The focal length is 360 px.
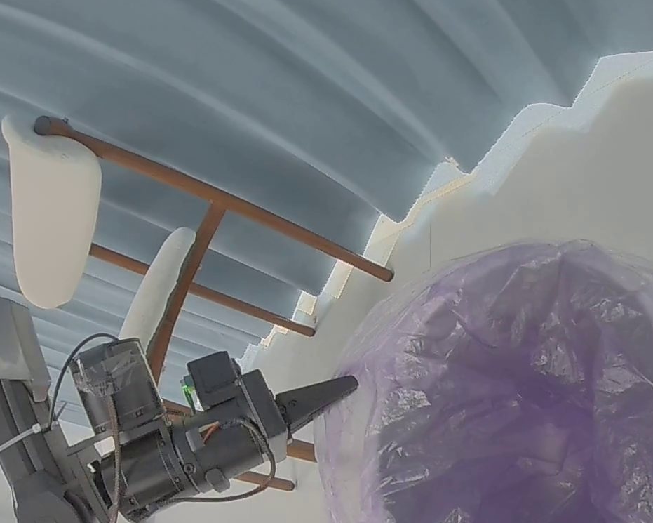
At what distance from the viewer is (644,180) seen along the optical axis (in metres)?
0.381

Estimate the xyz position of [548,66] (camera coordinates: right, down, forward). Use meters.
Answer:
(0.322, -0.337, 0.502)

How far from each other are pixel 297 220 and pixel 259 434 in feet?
2.147

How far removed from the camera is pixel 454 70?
1.983 ft

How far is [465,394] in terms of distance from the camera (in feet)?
0.809

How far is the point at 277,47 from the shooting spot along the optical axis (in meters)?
0.667

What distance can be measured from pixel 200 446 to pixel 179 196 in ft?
2.457

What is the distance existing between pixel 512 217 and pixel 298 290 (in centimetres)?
68.9

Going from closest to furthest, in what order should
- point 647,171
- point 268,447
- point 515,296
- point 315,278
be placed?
point 515,296, point 268,447, point 647,171, point 315,278

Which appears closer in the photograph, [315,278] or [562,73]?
[562,73]

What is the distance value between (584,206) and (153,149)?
0.797 m

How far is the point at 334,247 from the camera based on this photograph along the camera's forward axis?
77.5cm

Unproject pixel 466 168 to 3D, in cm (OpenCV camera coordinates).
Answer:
(25.4, -18.6, 67.4)

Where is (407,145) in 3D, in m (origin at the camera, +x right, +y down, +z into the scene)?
(0.160, -0.249, 0.774)

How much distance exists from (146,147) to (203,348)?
0.943 metres

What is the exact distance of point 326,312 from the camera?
105.3 centimetres

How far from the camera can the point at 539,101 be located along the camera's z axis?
0.599 metres

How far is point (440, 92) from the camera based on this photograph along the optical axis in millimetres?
613

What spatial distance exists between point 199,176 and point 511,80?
631 mm

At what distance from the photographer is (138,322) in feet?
1.562

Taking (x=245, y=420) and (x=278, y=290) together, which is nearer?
(x=245, y=420)

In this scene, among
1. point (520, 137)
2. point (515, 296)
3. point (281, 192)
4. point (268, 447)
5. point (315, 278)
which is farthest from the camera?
point (315, 278)
